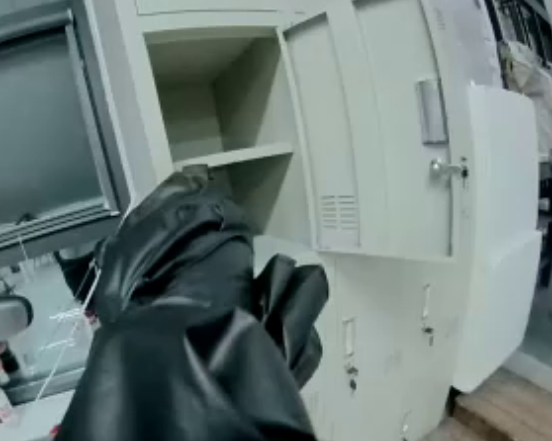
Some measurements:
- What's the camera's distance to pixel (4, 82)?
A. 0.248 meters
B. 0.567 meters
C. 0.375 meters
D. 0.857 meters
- D
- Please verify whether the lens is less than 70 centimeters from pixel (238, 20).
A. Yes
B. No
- A
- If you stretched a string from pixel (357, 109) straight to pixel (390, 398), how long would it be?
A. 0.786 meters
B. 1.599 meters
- A
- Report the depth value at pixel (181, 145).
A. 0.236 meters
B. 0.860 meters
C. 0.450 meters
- B
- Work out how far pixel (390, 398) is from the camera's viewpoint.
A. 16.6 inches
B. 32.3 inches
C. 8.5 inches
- B
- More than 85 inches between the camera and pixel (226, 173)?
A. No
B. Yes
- A
